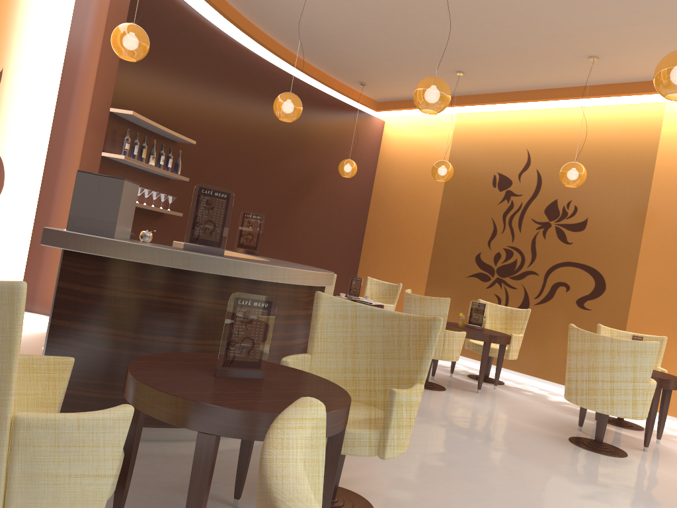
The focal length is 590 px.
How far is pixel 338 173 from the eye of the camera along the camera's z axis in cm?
988

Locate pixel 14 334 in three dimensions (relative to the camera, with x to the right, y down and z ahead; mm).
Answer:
(-802, 199, 1449)

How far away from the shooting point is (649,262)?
7.23m

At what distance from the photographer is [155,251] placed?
126 inches

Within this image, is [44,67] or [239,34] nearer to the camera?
[44,67]

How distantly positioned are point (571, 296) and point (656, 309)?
3.41 feet

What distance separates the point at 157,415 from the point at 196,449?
177mm

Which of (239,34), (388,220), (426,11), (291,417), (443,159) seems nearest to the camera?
(291,417)

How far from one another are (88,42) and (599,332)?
6620 millimetres

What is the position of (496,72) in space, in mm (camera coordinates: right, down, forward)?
(2086, -2391, 7726)

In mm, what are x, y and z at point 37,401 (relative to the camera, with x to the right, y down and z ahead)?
(-1079, 527, 2101)

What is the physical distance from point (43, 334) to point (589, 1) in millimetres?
6038

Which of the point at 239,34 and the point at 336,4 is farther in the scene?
the point at 239,34

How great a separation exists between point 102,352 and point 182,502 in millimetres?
987

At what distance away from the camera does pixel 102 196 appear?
3251 mm

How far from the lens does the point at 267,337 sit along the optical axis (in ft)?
7.78

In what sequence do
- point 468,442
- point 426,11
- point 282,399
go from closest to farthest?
point 282,399 < point 468,442 < point 426,11

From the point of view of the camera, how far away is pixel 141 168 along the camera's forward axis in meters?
6.38

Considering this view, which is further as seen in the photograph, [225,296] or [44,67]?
[44,67]

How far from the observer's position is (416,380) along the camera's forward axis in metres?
2.93

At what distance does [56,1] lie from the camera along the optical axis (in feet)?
19.3

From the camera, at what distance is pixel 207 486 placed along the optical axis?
1.90 meters

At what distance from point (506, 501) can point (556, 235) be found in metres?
5.37
